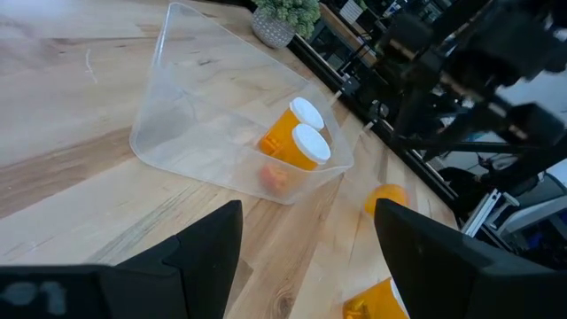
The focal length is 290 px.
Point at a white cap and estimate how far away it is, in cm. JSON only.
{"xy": [312, 144], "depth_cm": 27.5}
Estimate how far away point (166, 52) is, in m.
0.346
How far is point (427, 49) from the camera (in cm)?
27.5
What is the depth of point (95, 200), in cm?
18.5
